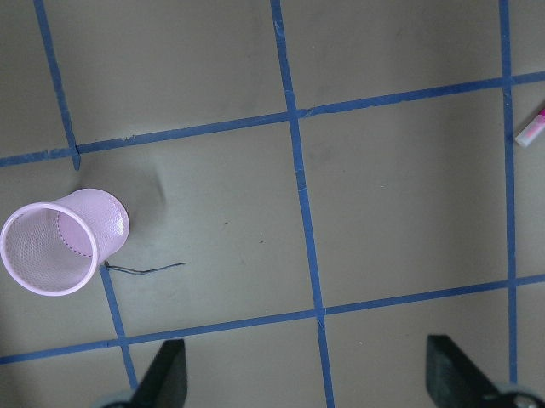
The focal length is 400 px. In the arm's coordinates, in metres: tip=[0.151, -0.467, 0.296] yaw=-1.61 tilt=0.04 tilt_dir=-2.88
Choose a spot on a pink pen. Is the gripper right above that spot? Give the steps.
Pink pen: pixel (523, 139)
Going straight down, the gripper lands at: (282, 215)
Gap right in the picture: about 0.271 m
Gap up in the picture: about 0.082 m
Picture right, in the arm's axes = (cos(yaw), sin(yaw)) = (cos(-1.61), sin(-1.61)) = (-0.039, -0.999)
Picture up, in the arm's axes = (-sin(yaw), cos(yaw)) = (0.999, -0.039)
Move = gap right * picture right + gap up * picture up = 0.271 * (-0.039, -0.999) + 0.082 * (0.999, -0.039) = (0.071, -0.274) m
Goal = tip + move = (0.151, -0.467) + (0.071, -0.274) = (0.222, -0.741) m
Distance to move = sqrt(0.071^2 + (-0.274)^2) = 0.283 m
Lined up (within 0.02 m)? 0.283 >= 0.02, so no
